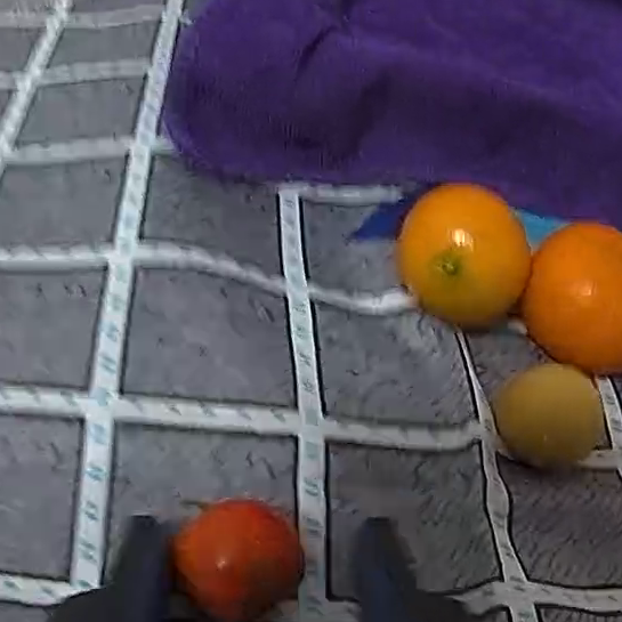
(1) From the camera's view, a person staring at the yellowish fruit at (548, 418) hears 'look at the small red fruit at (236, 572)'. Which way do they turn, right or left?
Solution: left
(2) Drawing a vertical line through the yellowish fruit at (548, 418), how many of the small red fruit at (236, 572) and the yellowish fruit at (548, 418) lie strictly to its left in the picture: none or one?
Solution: one
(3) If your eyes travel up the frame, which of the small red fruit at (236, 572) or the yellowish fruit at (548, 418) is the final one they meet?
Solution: the yellowish fruit
